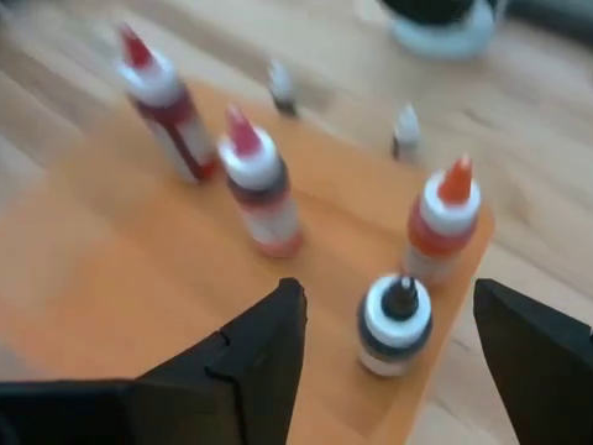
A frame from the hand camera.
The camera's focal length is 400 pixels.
- Suppose a fan blew on the red-topped food coloring bottle @ <444, 214> from the side that faces away from the centre of the picture. Which way would it get pushed, right or left?
- Left
- Someone directly in front of the camera, looking back at it, wants to face the black-tipped bottle @ <394, 310>. Should they turn right or left?
- Left
- If objects were handed over in order from the top of the image to the bottom, which of the red-topped food coloring bottle @ <444, 214> or the black-tipped bottle @ <394, 310> would be handed over last?
- The black-tipped bottle
